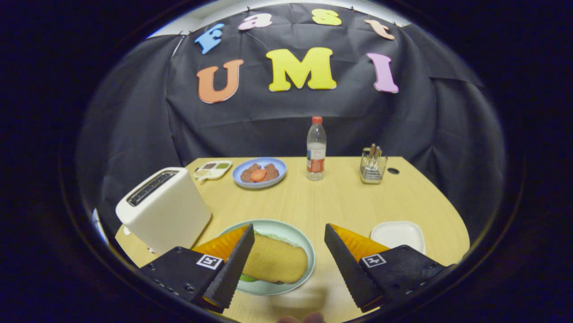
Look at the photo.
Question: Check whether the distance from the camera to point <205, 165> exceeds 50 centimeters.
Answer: Yes.

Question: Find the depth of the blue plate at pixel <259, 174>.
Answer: 51.9 centimeters.

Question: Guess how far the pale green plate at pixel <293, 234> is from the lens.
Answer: 26.8 centimeters.

